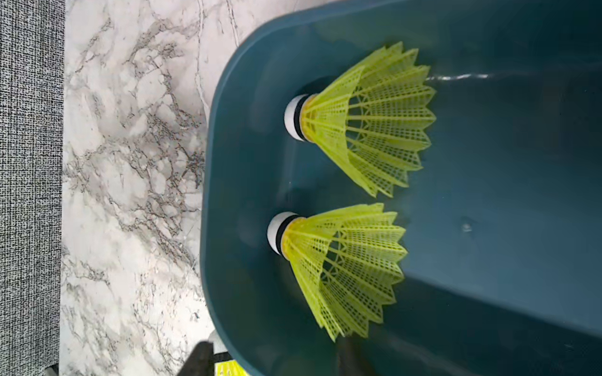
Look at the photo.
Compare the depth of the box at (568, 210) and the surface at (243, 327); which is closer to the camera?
box at (568, 210)
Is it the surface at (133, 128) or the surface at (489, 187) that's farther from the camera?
surface at (133, 128)
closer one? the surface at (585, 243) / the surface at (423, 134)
surface at (585, 243)
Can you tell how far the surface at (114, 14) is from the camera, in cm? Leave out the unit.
37.3
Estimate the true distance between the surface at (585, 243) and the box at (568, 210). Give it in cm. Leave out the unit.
1.3
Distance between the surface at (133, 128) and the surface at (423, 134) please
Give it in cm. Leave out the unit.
31.8
